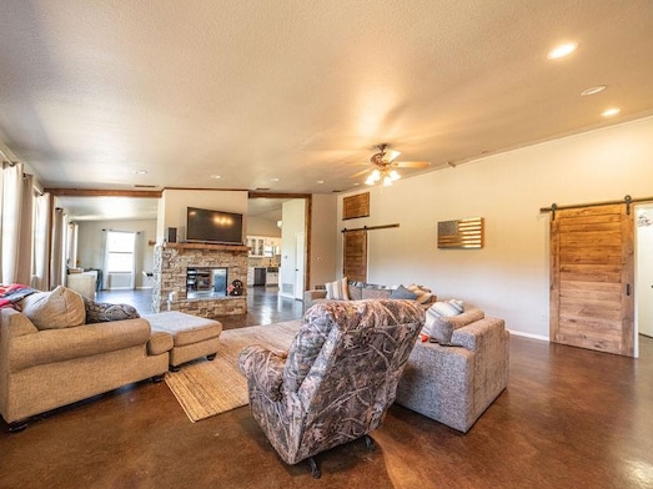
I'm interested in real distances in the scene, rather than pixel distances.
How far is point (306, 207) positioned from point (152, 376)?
18.2 ft

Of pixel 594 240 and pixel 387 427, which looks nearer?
pixel 387 427

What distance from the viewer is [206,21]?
1.86m

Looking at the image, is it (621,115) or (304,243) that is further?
(304,243)

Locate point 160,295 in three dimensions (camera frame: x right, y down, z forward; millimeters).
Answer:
(-3356, 1020, 5641)

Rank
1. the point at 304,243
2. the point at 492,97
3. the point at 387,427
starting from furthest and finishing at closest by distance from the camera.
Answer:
the point at 304,243 → the point at 492,97 → the point at 387,427

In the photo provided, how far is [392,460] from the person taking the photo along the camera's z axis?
5.84ft

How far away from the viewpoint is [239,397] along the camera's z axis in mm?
2452

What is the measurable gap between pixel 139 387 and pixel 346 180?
496 centimetres

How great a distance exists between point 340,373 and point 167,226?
5.90m

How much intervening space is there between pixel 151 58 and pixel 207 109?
0.81 meters

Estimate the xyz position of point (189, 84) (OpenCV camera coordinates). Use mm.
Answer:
(-1211, -1395, 2508)

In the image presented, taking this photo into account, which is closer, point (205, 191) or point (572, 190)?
point (572, 190)

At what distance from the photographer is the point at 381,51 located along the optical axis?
224 cm

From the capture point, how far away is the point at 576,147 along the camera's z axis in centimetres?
447

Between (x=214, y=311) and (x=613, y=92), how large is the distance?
667 cm

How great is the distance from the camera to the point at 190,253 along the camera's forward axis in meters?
6.01

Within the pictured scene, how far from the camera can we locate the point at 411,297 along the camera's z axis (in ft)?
14.2

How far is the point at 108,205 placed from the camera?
7.44m

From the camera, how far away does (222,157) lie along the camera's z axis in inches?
175

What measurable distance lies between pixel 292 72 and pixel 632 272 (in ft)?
15.8

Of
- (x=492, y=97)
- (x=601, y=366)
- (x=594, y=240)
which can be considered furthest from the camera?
(x=594, y=240)

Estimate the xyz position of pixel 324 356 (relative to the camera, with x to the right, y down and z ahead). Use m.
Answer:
(-0.02, 0.52, 1.36)
